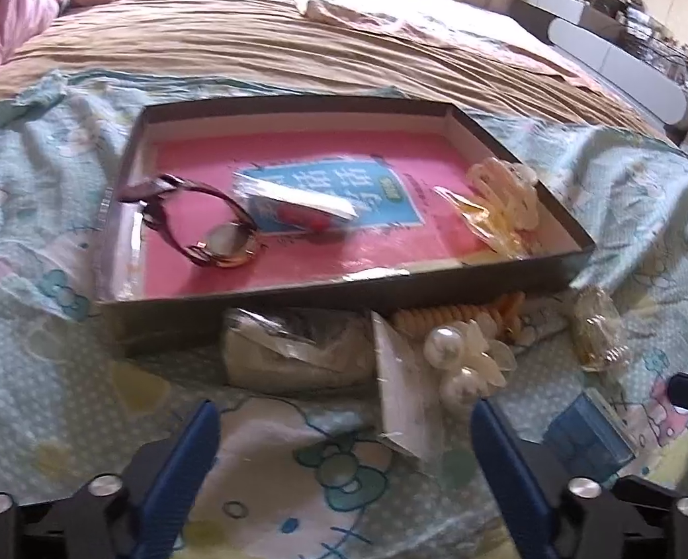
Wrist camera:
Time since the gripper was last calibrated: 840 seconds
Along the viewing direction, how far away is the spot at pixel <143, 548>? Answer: Relative to the camera, the spot at pixel <143, 548> sits at a depth of 58 mm.
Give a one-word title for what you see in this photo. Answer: Trinkets
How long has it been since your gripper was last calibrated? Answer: It has been 840 seconds since my gripper was last calibrated.
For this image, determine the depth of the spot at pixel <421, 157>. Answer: The camera is separated from the spot at pixel <421, 157> by 362 mm.
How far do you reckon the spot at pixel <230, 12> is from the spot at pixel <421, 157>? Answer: The spot at pixel <230, 12> and the spot at pixel <421, 157> are 753 mm apart.
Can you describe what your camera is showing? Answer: An open box with a pink interior holding a watch and small packaged items sits on a cartoon-print cloth, with more small items in front of it and my gripper's fingers at the bottom edge.
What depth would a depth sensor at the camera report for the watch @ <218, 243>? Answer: The camera is separated from the watch @ <218, 243> by 232 mm.
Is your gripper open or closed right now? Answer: It is open.
